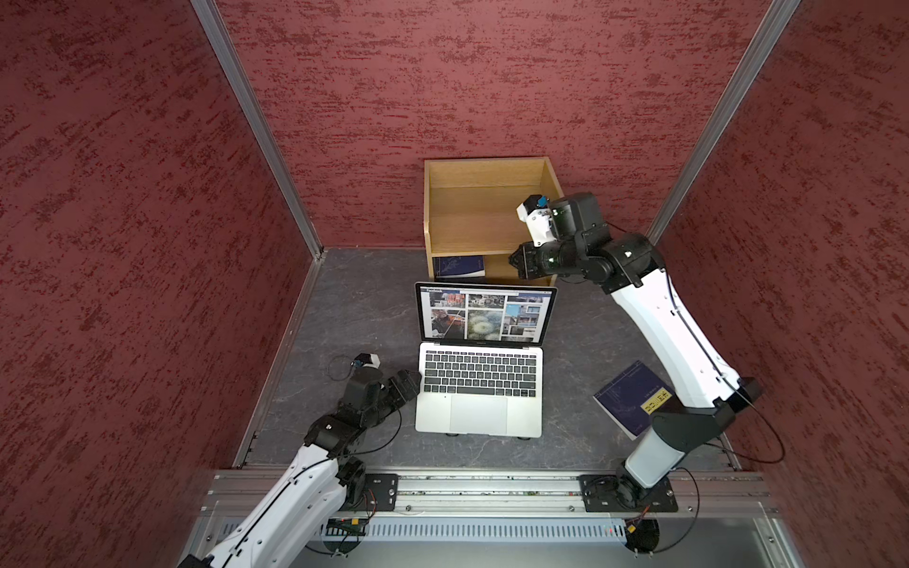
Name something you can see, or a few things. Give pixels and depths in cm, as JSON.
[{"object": "white perforated cable tray", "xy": [374, 528], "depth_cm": 71.9}]
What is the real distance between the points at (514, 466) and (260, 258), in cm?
85.0
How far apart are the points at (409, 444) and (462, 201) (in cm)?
61.9
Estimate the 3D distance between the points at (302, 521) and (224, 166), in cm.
75.1
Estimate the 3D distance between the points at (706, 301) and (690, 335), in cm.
64.7
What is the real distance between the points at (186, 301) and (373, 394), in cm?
42.7
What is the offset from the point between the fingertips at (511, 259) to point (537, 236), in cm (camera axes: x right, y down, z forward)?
3.2, -3.5, -9.8
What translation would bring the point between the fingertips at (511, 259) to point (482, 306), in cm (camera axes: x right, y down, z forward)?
-5.7, 10.1, 5.5
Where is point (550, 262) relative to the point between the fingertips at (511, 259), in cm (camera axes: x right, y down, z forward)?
4.9, 1.4, -13.0
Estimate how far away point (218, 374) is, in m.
0.78
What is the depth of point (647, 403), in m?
0.88
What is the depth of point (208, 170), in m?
0.75
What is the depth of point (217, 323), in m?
0.78
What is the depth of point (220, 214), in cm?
78.4
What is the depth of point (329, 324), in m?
1.04
